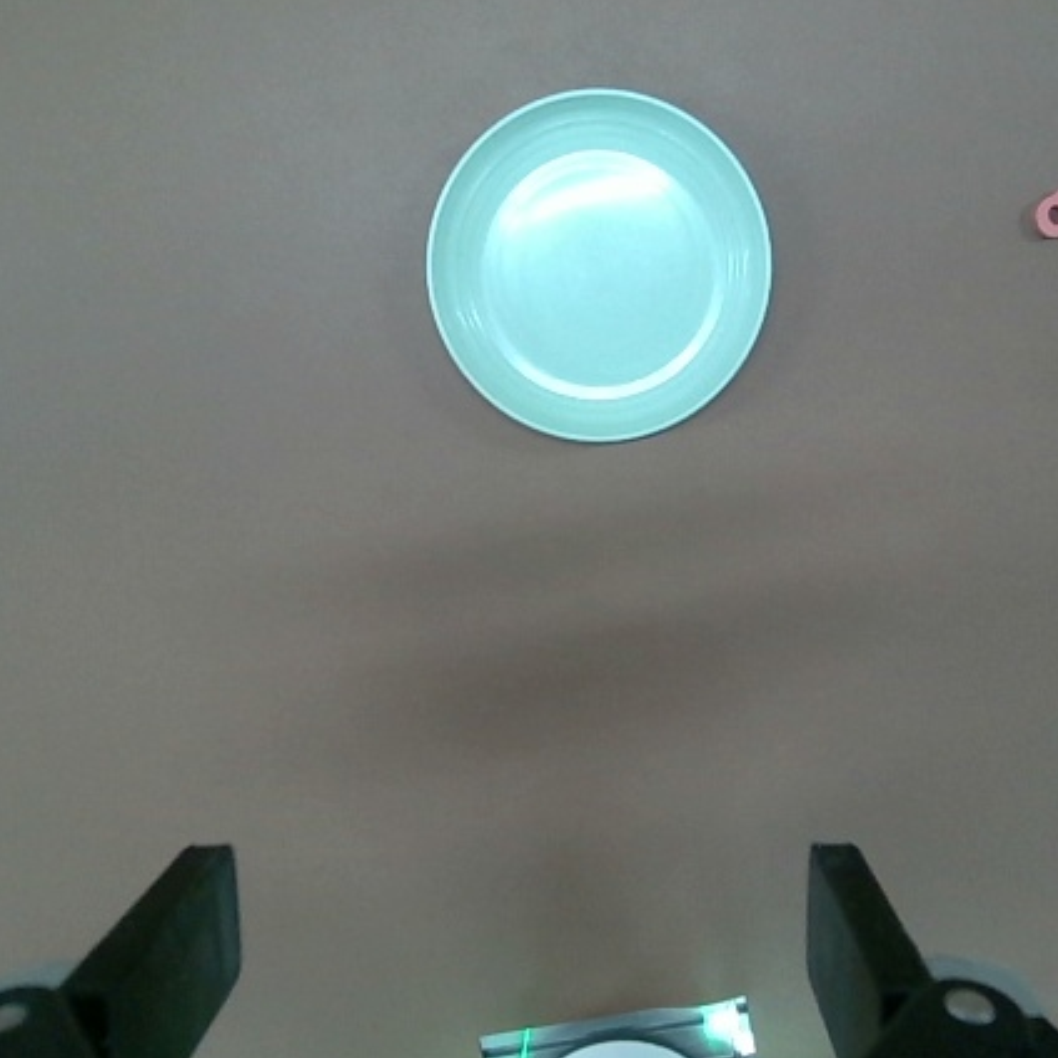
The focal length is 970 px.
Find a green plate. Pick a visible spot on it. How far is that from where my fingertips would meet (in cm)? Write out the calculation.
Where the fingertips would meet: at (526, 865), depth: about 16.4 cm
Green plate: at (597, 233), depth: about 57.1 cm
Ahead = object depth - fingertip depth = 57.1 - 16.4 = 40.7 cm
Right of the fingertips: about 1.7 cm
Down from the fingertips: about -22.0 cm
Straight-line distance = sqrt(ahead^2 + right^2 + down^2) = sqrt(40.7^2 + 1.7^2 + (-22.0)^2) = 46.3 cm
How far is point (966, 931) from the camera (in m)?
0.682
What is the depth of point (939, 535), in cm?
61.8
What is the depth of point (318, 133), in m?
0.560
